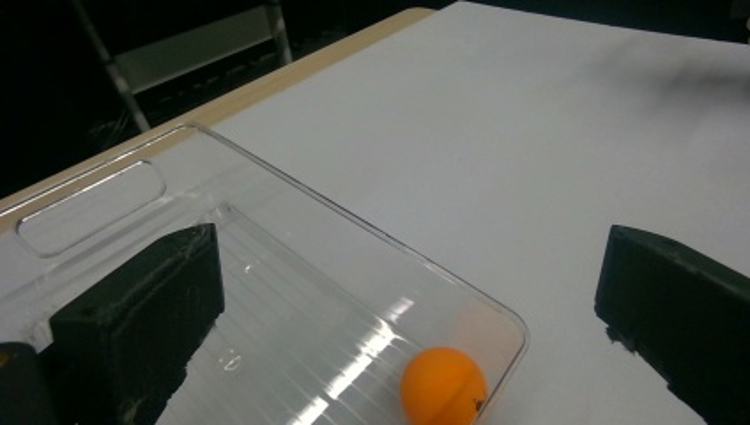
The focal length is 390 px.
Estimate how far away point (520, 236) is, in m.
0.280
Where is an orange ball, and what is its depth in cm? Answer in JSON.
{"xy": [444, 385], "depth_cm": 16.9}
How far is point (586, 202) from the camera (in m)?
0.300
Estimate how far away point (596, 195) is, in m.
0.305
